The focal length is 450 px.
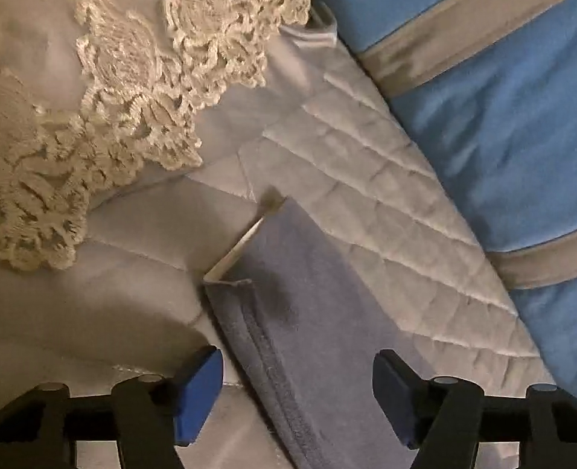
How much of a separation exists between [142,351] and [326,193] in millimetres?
145

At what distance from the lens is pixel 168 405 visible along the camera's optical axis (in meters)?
0.093

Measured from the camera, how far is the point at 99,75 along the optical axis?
161mm

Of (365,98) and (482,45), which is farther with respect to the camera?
(365,98)

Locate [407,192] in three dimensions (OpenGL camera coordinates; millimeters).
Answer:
(85, 31, -316)

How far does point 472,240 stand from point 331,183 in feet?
0.529

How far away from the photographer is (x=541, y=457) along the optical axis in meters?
0.063

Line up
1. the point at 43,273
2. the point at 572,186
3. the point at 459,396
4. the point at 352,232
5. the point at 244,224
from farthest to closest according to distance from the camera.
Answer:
1. the point at 572,186
2. the point at 352,232
3. the point at 244,224
4. the point at 43,273
5. the point at 459,396

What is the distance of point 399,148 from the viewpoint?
1.086ft

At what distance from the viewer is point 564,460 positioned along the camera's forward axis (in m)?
0.061

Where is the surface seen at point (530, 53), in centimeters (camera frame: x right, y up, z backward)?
(16.9, 12.9, -26.7)

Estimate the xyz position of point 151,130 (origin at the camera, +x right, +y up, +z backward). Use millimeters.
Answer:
(-57, 44, -180)

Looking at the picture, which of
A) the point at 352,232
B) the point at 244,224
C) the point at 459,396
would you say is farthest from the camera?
the point at 352,232

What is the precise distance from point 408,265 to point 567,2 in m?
0.225

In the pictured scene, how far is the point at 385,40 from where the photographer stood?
0.304m

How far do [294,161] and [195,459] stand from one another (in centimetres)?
16.2

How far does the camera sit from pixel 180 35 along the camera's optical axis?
0.695 ft

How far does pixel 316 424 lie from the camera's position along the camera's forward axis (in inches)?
6.58

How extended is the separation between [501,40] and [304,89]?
0.474 feet

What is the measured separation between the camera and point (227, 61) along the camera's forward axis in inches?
9.07

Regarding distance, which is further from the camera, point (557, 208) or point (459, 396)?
point (557, 208)

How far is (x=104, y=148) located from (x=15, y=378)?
8.9cm
